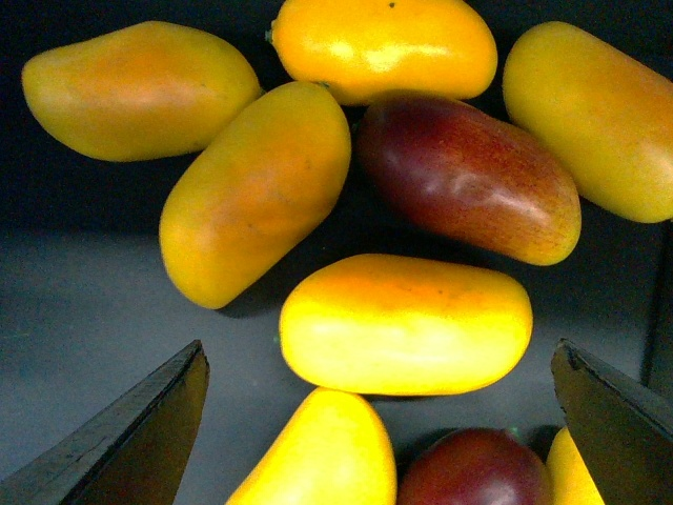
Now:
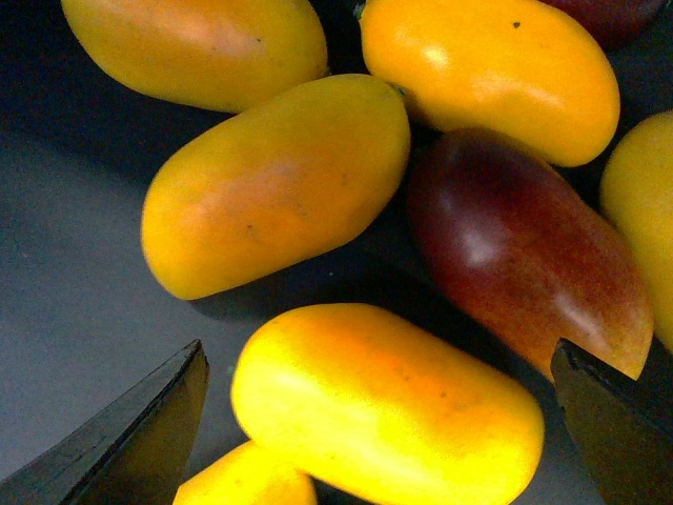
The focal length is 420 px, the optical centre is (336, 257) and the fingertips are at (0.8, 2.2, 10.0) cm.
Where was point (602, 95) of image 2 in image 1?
[475, 34]
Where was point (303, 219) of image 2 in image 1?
[288, 205]
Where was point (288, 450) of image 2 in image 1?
[343, 378]
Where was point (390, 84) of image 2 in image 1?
[315, 82]
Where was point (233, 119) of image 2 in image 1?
[205, 152]
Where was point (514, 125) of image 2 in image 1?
[419, 80]
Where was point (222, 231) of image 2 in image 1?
[230, 237]
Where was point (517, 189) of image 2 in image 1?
[438, 124]
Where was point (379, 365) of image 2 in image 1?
[385, 287]
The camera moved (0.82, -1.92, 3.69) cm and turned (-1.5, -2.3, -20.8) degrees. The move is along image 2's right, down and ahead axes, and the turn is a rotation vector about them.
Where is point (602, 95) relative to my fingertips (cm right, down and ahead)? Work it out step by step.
In image 1: (475, 34)
Lens distortion: small
With the camera's turn undone = (475, 34) rotated by (1.5, 2.3, 20.8) degrees = (570, 85)
Parallax in x = 570 - 602 = -32 px
Pixels from centre = 570 - 336 = 234 px
Depth = (focal length * move right - pixels from centre * move ahead) / parallax = (420 * 0.82 - 234 * 3.69) / (-32) = (344.4 - 863.46) / (-32) = -519.06 / (-32) = 16.2 cm
Right of the camera = (x - centre x) * depth / focal length = (602 - 336) * 16.2 / 420 = 10.3 cm
Down from the camera = (y - centre y) * depth / focal length = (95 - 257) * 16.2 / 420 = -6.2 cm
Offset = (right, down, depth) - fingertips = (10.3, -6.2, 16.2) - (0.8, 2.2, 10.0) = (9.5, -8.4, 6.2) cm
Would closing now pinch that exact spot? no
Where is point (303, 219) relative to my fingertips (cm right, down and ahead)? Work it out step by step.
In image 1: (288, 205)
Lens distortion: small
With the camera's turn undone = (288, 205) rotated by (1.5, 2.3, 20.8) degrees = (328, 184)
Parallax in y = 184 - 219 = -35 px
Pixels from centre = 184 - 257 = -73 px
Depth = (focal length * move down - pixels from centre * move ahead) / parallax = (420 * (-1.92) - (-73) * 3.69) / (-35) = (-806.4 - (-269.37)) / (-35) = -537.03 / (-35) = 15.3 cm
Right of the camera = (x - centre x) * depth / focal length = (303 - 336) * 15.3 / 420 = -1.2 cm
Down from the camera = (y - centre y) * depth / focal length = (219 - 257) * 15.3 / 420 = -1.4 cm
Offset = (right, down, depth) - fingertips = (-1.2, -1.4, 15.3) - (0.8, 2.2, 10.0) = (-2.0, -3.6, 5.3) cm
Would closing now pinch that exact spot? no
